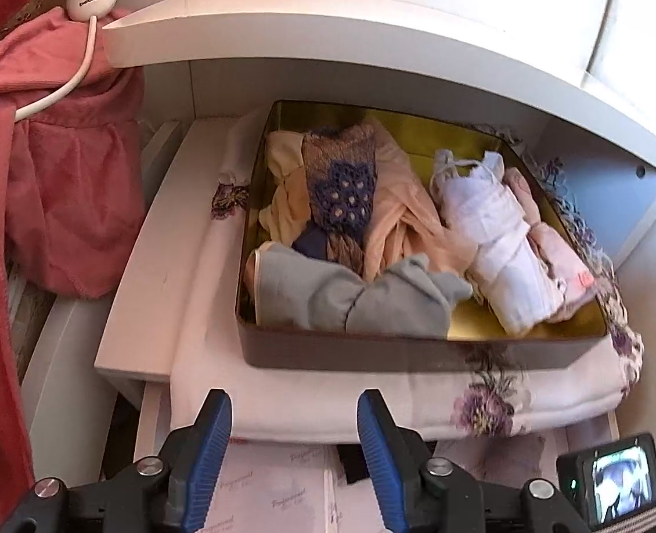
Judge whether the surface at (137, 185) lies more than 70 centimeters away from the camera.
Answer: No.
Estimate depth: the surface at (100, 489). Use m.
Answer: Around 0.059 meters.
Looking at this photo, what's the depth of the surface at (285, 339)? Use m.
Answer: Around 0.198 meters.
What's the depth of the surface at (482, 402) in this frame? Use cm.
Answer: Around 24.0 centimeters.
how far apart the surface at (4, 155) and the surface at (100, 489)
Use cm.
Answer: Around 16.6 centimeters.
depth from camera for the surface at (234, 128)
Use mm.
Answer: Around 374 millimeters.
